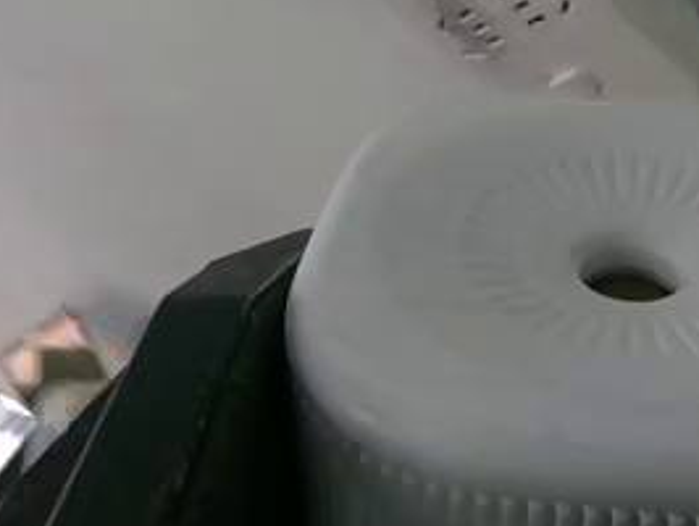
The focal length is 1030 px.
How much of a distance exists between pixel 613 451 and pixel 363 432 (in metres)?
0.017

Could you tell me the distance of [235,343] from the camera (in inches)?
3.03

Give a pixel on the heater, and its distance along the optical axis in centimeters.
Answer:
(634, 387), 7.0 centimeters

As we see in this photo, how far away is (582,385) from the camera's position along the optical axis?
0.071 meters

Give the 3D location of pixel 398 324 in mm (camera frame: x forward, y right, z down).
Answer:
(77, 4, 4)

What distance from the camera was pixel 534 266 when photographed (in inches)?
3.31

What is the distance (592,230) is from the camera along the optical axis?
0.296 feet

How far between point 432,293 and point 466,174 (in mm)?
20

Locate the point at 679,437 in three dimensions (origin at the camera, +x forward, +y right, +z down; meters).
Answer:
(0.066, 0.022, 0.012)

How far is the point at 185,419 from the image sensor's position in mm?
70

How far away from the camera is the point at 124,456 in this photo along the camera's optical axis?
0.069m

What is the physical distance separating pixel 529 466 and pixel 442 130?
0.144ft

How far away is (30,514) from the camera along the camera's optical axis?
0.228 ft

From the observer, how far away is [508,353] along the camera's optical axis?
7.4cm
